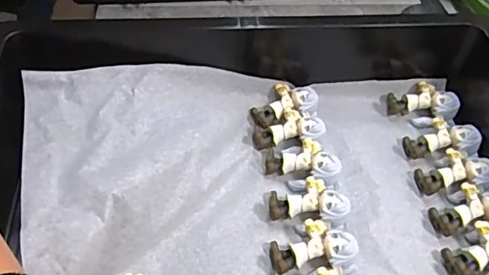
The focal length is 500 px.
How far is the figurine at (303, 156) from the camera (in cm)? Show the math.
Endpoints: (264, 159), (341, 163)
True size ≈ 6.6 cm
Size in pixels = √((341 − 264)² + (163 − 159)²) = 77 px
Distance from the camera = focal length × true size / size in pixels = 500 × 6.6 / 77 = 42.9 cm
